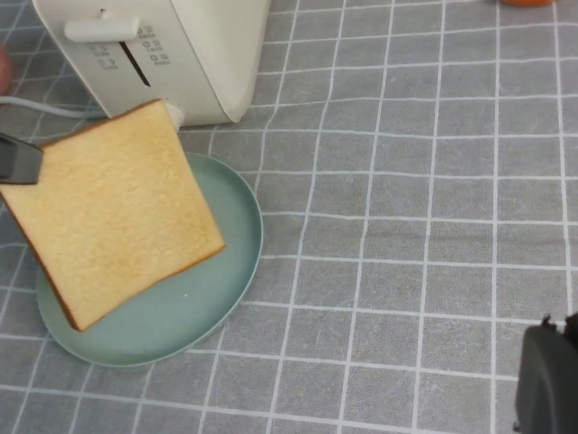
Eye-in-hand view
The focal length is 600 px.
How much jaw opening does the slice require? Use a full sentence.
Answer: Width-wise, the slice comes in at 11.6 cm.
